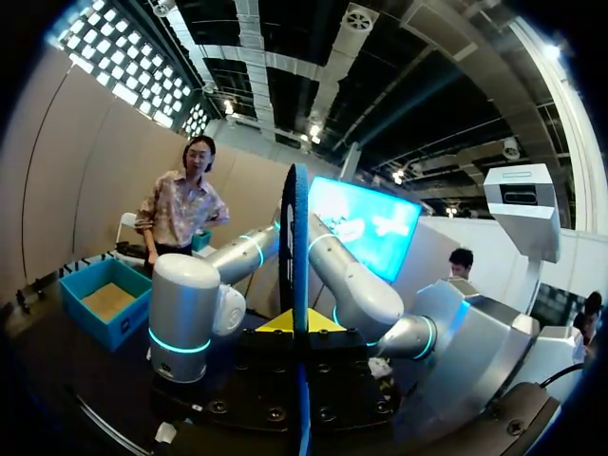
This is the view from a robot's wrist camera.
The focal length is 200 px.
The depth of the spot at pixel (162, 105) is 15 ft.
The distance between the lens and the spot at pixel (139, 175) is 6 ft.
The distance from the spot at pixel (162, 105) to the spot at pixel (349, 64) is 19 ft.
